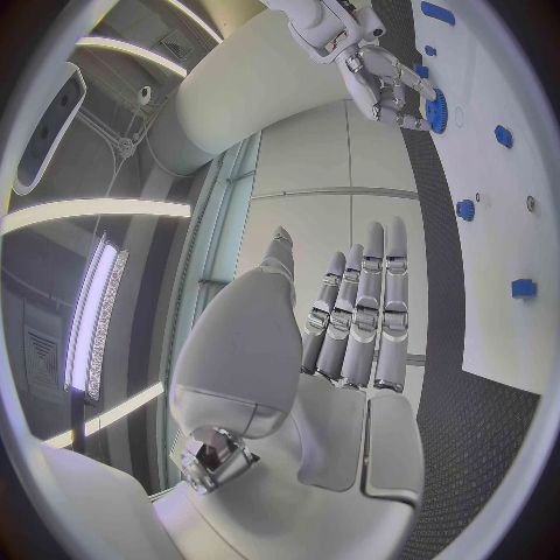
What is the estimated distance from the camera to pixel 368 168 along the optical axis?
1.00 meters

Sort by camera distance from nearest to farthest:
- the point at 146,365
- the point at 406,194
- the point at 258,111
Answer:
1. the point at 406,194
2. the point at 258,111
3. the point at 146,365

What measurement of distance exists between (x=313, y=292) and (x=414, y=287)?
66.8cm

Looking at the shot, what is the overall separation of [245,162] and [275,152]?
64.9 cm

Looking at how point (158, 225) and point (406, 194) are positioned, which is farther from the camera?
point (158, 225)

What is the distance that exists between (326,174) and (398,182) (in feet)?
1.86

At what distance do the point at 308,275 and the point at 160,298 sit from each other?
1.71 meters

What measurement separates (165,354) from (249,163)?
2.12m

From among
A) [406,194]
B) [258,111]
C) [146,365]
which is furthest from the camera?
[146,365]

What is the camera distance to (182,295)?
1646 mm

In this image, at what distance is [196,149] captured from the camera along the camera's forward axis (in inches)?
52.59

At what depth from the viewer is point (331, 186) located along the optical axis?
110.7cm

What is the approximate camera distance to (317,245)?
109.1cm

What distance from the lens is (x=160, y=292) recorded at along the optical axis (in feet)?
5.19

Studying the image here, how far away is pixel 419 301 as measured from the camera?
771mm

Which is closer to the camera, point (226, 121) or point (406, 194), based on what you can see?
point (406, 194)

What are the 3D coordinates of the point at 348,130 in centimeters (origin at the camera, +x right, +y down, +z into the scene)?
(58.4, -111.2, 111.2)

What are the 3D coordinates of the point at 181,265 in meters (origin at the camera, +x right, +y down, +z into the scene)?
(-1.137, -0.168, 1.566)

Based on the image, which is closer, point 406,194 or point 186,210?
point 406,194

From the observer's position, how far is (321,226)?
110.1 cm

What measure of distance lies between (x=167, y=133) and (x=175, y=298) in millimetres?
1400

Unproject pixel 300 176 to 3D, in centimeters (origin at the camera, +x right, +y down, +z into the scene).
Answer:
(14.5, -73.3, 123.8)

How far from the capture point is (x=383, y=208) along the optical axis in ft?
3.06
